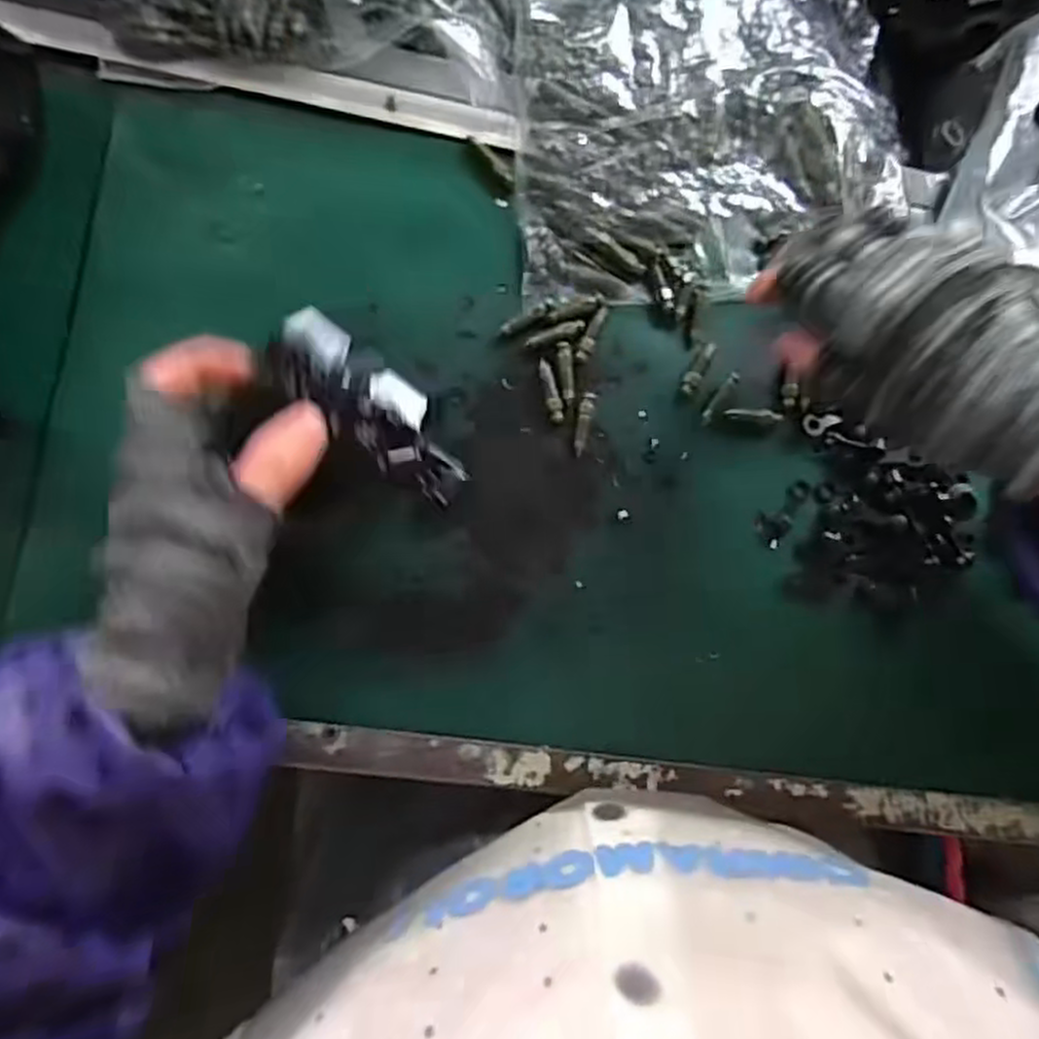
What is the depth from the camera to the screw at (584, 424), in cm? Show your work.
Edge pixels: (590, 391), (577, 456)
Actual size parallel to the image plane ~ 3.1 cm
Apparent size = sqrt((590 - 577)**2 + (456 - 391)**2) = 66 px
Focal length ~ 760 px
Depth = focal length * actual size / apparent size = 760 * 3.1 / 66 = 35.7 cm
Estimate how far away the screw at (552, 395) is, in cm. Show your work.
Edge pixels: (540, 358), (559, 424)
Actual size parallel to the image plane ~ 3.1 cm
Apparent size = sqrt((559 - 540)**2 + (424 - 358)**2) = 69 px
Depth = focal length * actual size / apparent size = 760 * 3.1 / 69 = 34.1 cm
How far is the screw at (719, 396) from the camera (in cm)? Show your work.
Edge pixels: (739, 377), (702, 422)
Actual size parallel to the image plane ~ 2.7 cm
Apparent size = sqrt((739 - 702)**2 + (422 - 377)**2) = 58 px
Depth = focal length * actual size / apparent size = 760 * 2.7 / 58 = 35.4 cm
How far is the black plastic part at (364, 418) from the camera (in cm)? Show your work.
Edge pixels: (277, 333), (464, 482)
Actual size parallel to the image plane ~ 9.2 cm
Apparent size = sqrt((464 - 277)**2 + (482 - 333)**2) = 239 px
Depth = focal length * actual size / apparent size = 760 * 9.2 / 239 = 29.3 cm
